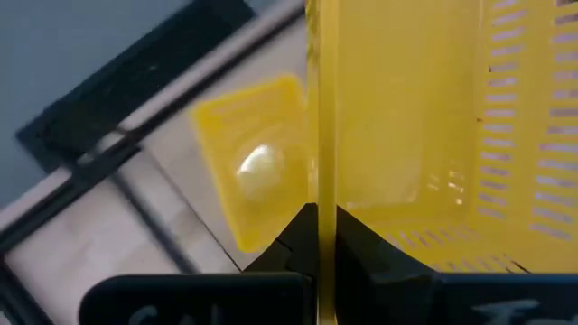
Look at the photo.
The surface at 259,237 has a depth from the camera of 30.2 cm.
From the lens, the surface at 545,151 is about 17.4 cm away.
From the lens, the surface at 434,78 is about 18.8 cm away.
